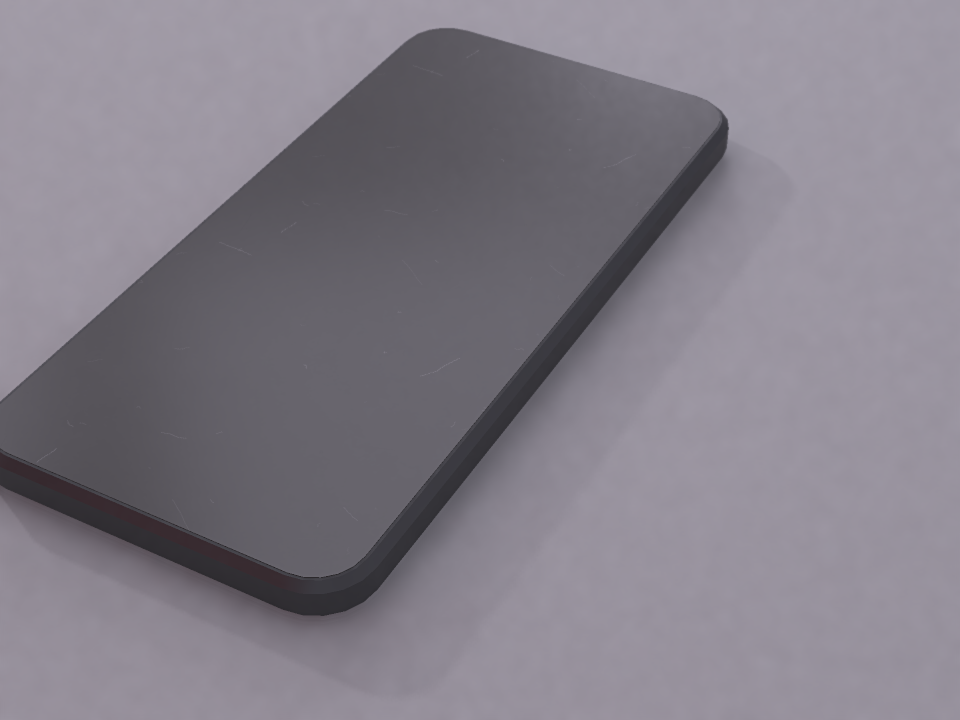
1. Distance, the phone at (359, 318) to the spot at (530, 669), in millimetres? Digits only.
81
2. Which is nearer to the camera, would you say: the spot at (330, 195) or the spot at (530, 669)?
spot at (530, 669)
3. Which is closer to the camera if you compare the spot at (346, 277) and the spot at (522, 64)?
spot at (346, 277)
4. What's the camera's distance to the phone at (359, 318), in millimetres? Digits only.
331
